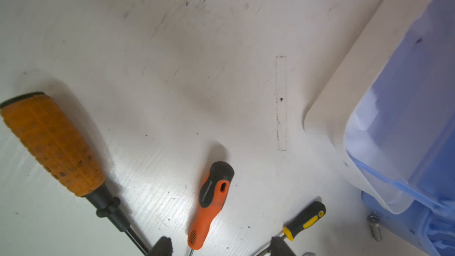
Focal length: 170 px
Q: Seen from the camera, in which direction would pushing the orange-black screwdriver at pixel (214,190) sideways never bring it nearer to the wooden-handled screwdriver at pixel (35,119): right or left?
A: right
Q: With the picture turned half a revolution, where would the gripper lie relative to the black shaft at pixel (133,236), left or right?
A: left
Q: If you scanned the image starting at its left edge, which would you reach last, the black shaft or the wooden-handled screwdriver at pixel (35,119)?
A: the black shaft
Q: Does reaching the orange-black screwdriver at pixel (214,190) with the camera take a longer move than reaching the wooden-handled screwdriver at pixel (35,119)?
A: yes
